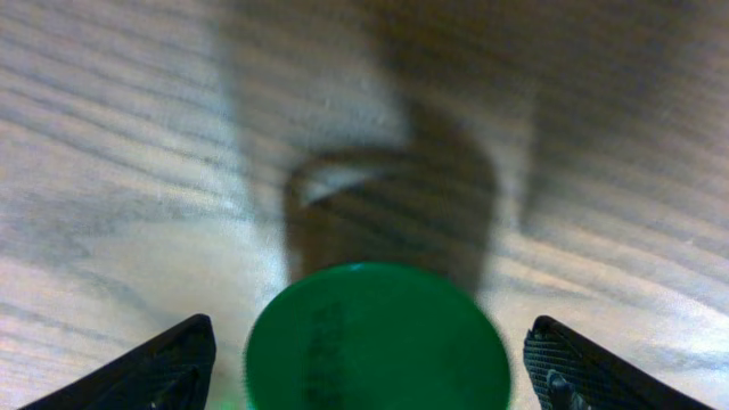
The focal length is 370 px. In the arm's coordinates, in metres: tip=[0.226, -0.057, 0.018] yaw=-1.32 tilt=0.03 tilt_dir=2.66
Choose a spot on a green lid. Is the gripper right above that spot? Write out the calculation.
Green lid: at (373, 339)
Where the gripper would land: (364, 328)
Error right in the picture: about 0.002 m
Error up in the picture: about -0.003 m
Picture right, in the arm's axes = (cos(yaw), sin(yaw)) = (cos(-1.32), sin(-1.32)) = (0.248, -0.969)
Picture up, in the arm's axes = (-sin(yaw), cos(yaw)) = (0.969, 0.248)
Move = error right * picture right + error up * picture up = 0.002 * (0.248, -0.969) + (-0.003) * (0.969, 0.248) = (-0.002, -0.003) m
Goal = tip + move = (0.226, -0.057) + (-0.002, -0.003) = (0.224, -0.060) m
Distance to move = sqrt((-0.002)^2 + (-0.003)^2) = 0.004 m
Lined up (within 0.02 m)? 0.004 < 0.02, so yes
